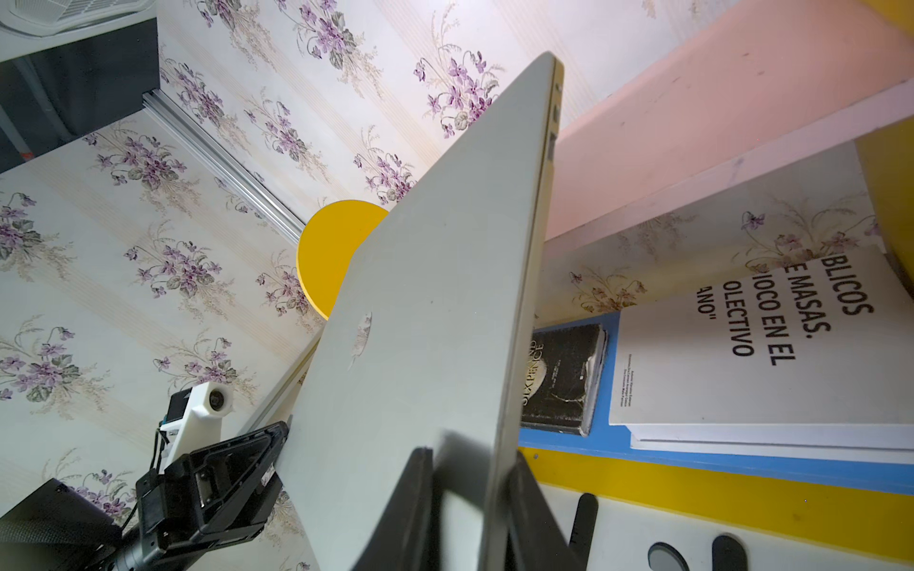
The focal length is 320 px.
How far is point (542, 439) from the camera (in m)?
0.430
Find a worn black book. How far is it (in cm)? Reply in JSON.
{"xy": [566, 353], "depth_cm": 47.1}
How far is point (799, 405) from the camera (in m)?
0.236
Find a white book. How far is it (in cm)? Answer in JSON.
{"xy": [776, 358], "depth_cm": 26.6}
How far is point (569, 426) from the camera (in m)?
0.393
